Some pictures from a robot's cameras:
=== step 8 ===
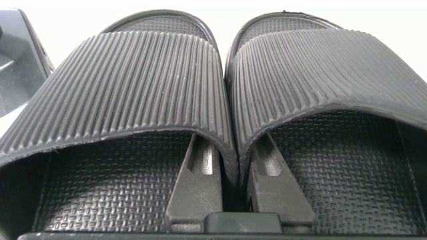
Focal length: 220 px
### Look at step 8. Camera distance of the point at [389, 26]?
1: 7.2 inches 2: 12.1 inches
2

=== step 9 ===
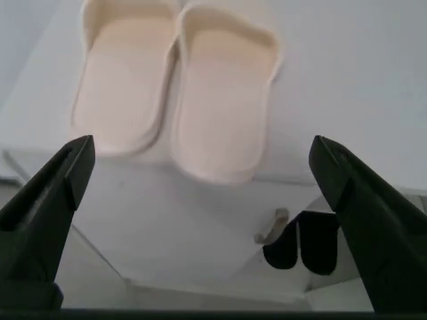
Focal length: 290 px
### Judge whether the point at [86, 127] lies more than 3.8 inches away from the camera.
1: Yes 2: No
1

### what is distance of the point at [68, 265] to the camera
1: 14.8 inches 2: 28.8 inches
2

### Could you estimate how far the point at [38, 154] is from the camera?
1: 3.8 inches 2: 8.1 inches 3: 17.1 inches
2

